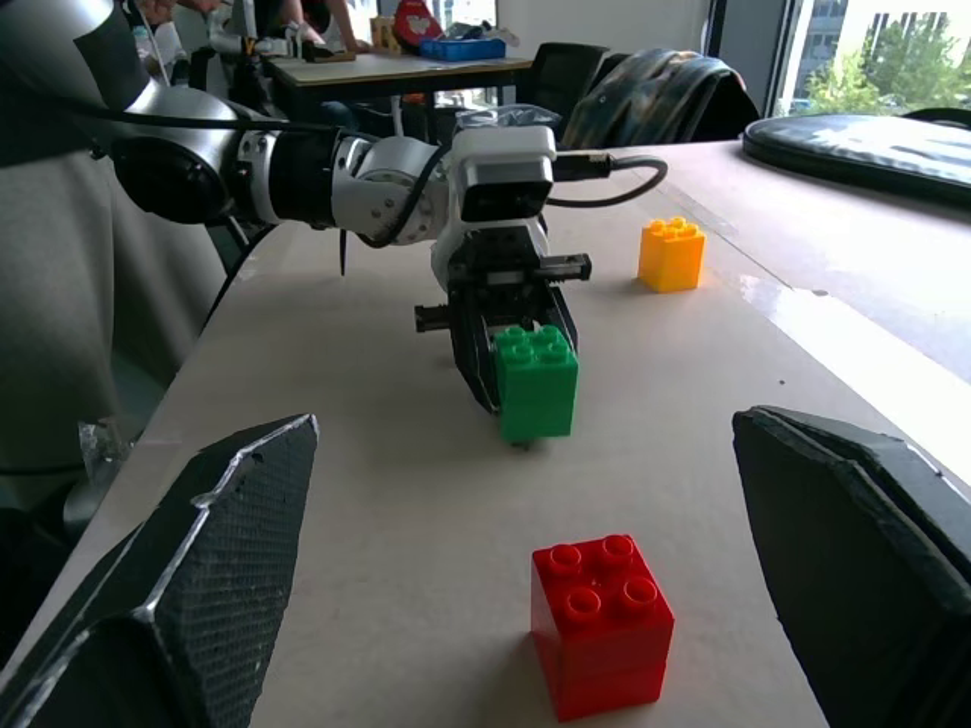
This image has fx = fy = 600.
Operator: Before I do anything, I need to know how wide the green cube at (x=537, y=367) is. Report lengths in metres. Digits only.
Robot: 0.032
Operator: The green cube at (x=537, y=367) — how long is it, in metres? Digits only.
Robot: 0.045
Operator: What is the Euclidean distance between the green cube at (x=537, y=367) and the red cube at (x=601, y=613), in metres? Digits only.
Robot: 0.108
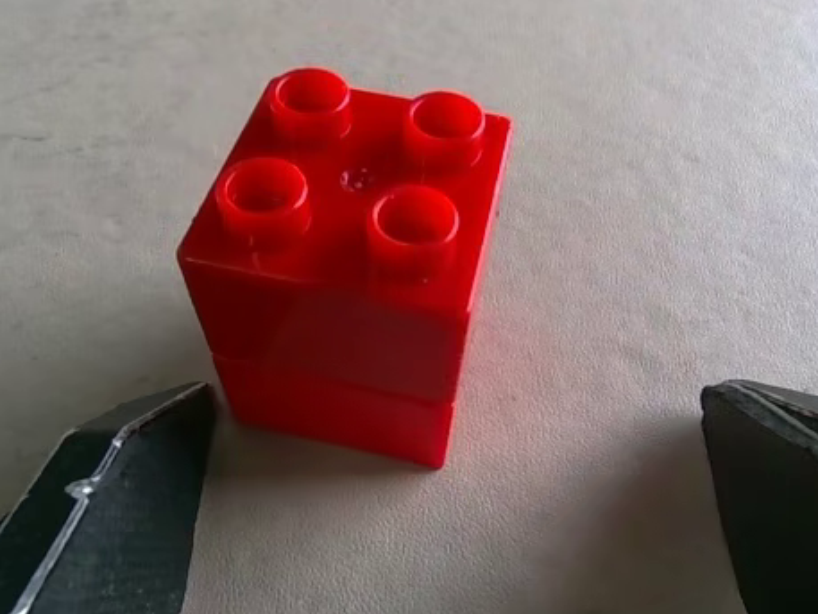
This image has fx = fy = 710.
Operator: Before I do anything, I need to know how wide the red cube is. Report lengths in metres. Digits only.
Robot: 0.032
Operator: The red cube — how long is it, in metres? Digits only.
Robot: 0.047
